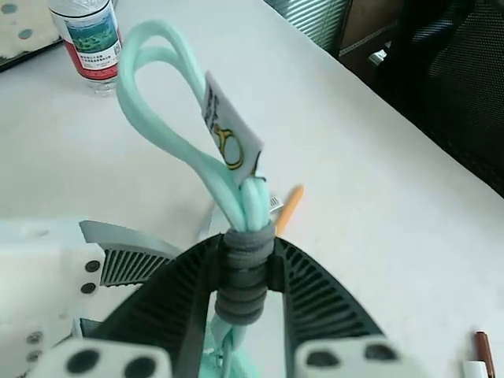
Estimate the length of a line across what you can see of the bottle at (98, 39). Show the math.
Real span ≈ 5.8 cm
Endpoints: (68, 51), (118, 32)
Span in the image = √((118 - 68)² + (51 - 32)²) = 53 px
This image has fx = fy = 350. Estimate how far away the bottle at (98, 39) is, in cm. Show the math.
Depth = focal length × real span / span in the image = 350 × 5.8 / 53 = 38.3 cm
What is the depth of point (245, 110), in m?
0.486
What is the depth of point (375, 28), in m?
1.272
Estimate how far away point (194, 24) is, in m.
0.550
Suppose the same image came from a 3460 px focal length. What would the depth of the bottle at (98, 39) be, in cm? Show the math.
Depth = focal length × real span / span in the image = 3460 × 5.8 / 53 = 378.6 cm
